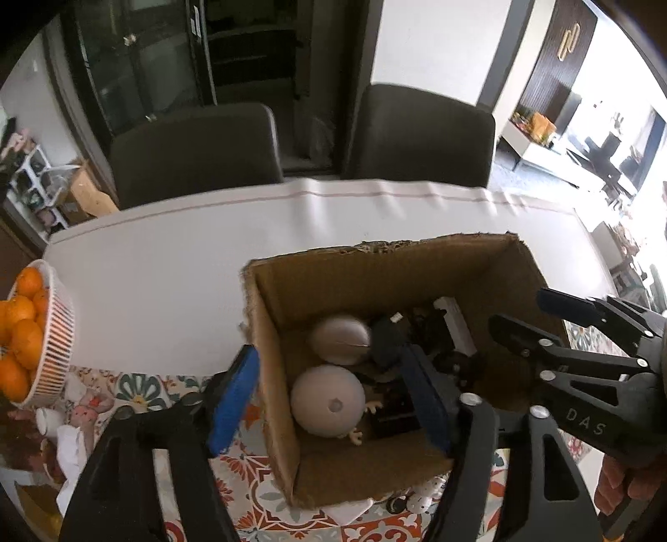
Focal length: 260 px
- range to the point at x=431, y=110 (centimetres): 46.7
- the point at x=379, y=485 observed depth (centimetres): 10.4
- the point at x=427, y=173 → the point at x=431, y=110 length (centimetres): 16.5
- measured depth of the point at x=427, y=173 (centimetres): 56.9
